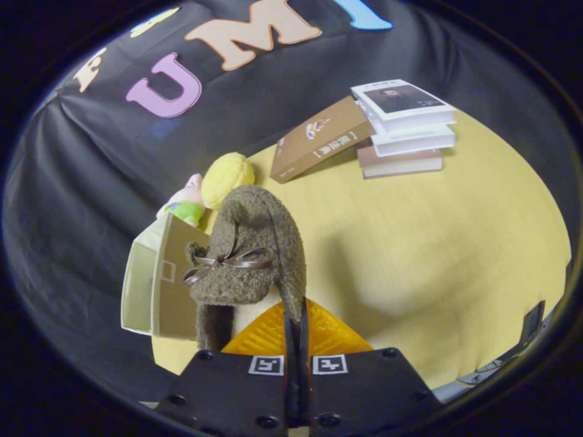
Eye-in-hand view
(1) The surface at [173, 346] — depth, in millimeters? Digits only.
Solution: 366
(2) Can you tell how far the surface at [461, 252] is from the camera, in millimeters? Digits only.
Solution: 220
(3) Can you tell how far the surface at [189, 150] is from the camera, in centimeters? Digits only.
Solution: 72.5
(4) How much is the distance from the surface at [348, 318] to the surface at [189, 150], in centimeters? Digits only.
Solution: 86.6
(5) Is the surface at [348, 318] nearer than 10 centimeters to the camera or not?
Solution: No.
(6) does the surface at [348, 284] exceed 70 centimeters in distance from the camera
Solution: No.
